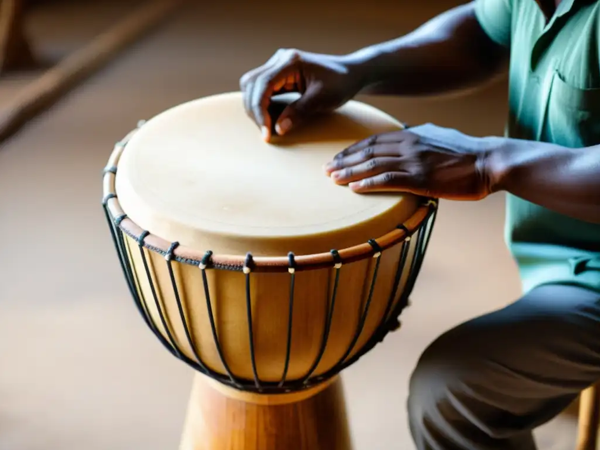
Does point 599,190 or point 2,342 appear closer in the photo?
point 599,190

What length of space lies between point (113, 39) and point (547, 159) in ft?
7.94

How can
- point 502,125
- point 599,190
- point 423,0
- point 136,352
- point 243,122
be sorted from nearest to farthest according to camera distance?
point 599,190 → point 243,122 → point 136,352 → point 502,125 → point 423,0

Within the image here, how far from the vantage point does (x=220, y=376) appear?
912 mm

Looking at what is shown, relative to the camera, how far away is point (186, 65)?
271cm

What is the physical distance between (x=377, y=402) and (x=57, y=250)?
92cm

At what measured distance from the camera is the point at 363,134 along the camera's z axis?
36.9 inches

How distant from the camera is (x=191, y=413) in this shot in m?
1.03

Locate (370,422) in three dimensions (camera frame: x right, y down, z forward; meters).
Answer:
(0.14, 0.39, 1.28)

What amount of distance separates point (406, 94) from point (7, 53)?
210 cm

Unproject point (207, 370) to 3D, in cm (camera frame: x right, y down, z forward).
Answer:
(-13, 21, 91)

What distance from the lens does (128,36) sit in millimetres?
2909

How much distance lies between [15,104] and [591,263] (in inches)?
77.7

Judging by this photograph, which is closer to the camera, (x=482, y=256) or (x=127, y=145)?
(x=127, y=145)

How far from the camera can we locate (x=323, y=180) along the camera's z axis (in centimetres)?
84

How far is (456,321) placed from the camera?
1.50 m

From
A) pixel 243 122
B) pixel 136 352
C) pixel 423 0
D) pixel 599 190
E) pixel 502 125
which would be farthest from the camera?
pixel 423 0

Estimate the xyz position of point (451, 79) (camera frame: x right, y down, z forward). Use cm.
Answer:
(26, -25, 113)

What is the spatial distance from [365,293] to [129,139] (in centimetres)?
41

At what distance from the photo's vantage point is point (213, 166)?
0.86 m

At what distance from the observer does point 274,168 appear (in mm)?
858

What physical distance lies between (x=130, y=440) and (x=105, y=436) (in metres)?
0.05
